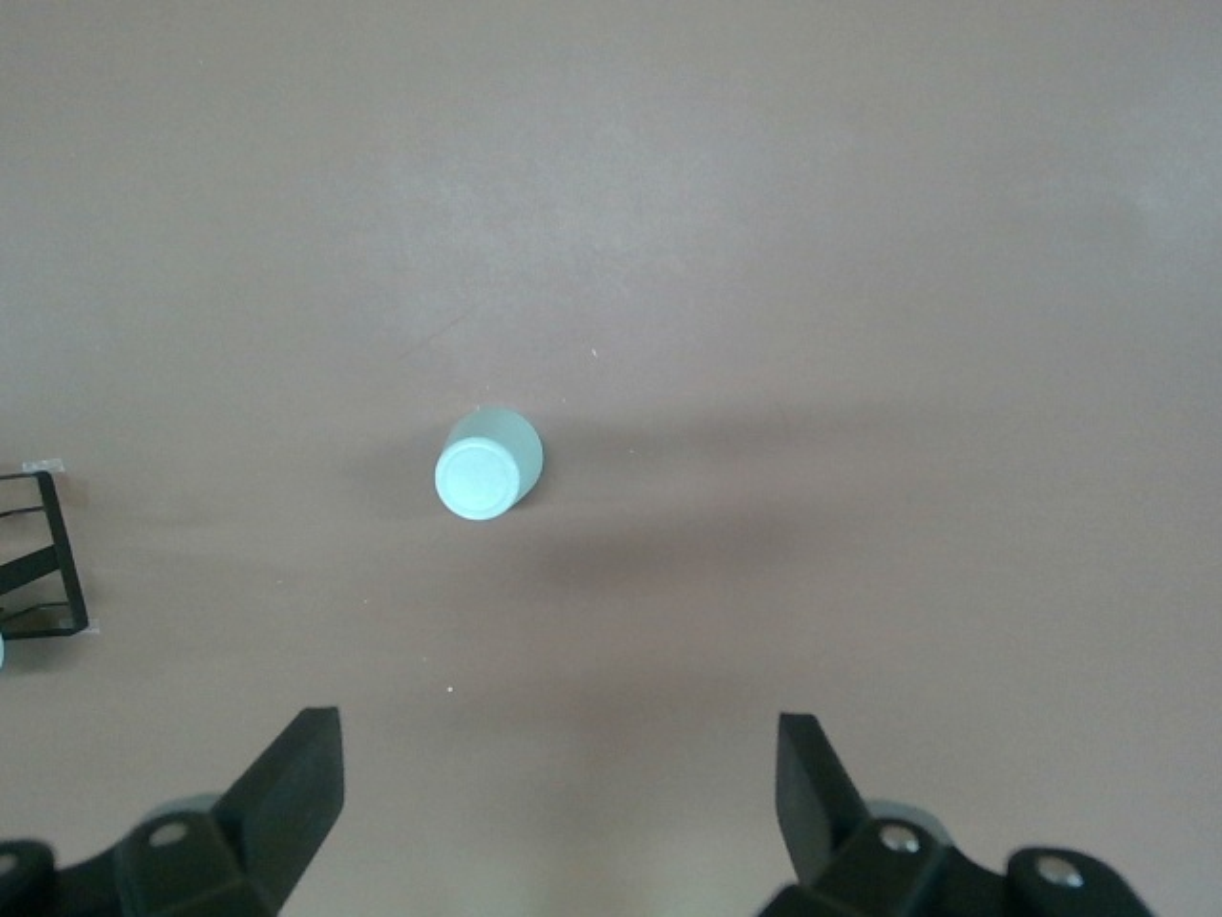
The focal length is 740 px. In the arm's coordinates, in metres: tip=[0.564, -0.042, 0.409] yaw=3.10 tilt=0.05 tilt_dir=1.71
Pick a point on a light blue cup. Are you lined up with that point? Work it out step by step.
Light blue cup: pixel (489, 467)
Where the gripper would land: (591, 450)
Offset right in the picture ≈ -0.066 m
Offset up in the picture ≈ 0.002 m
Picture right, in the arm's axes = (cos(yaw), sin(yaw)) = (cos(3.10), sin(3.10)) = (-0.999, 0.042)
Picture up, in the arm's axes = (-sin(yaw), cos(yaw)) = (-0.042, -0.999)
Move = offset right × picture right + offset up × picture up = -0.066 × (-0.999, 0.042) + 0.002 × (-0.042, -0.999) = (0.066, -0.005) m
Target = tip + move = (0.564, -0.042) + (0.066, -0.005) = (0.630, -0.047) m
Length of the move = √(0.066² + (-0.005)²) = 0.066 m
Lined up (within 0.02 m)? 0.066 ≥ 0.02, so no
